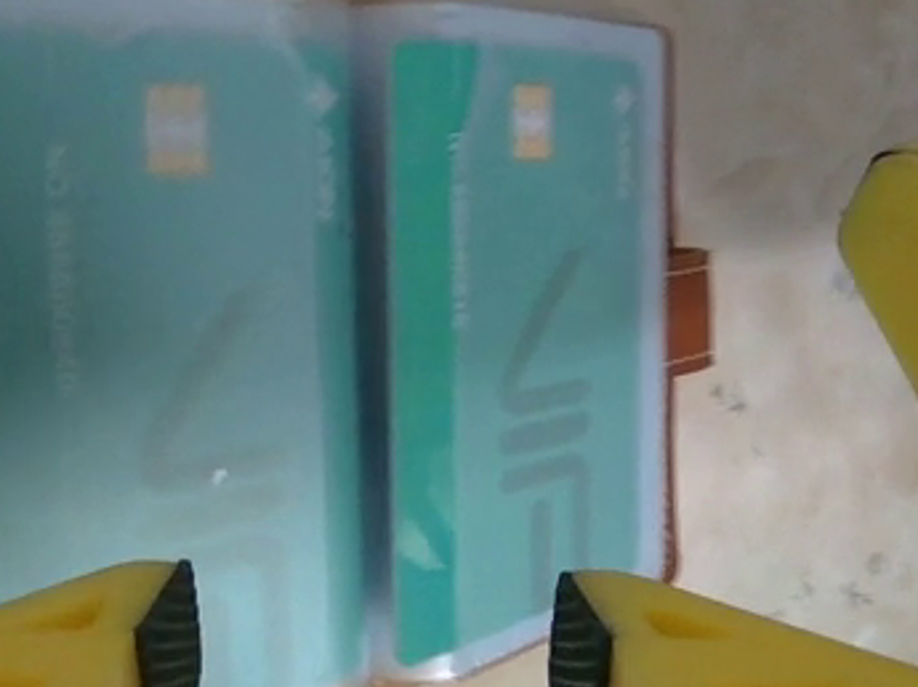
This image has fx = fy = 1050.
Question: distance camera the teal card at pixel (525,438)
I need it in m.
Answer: 0.16

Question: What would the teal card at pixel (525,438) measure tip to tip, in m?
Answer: 0.09

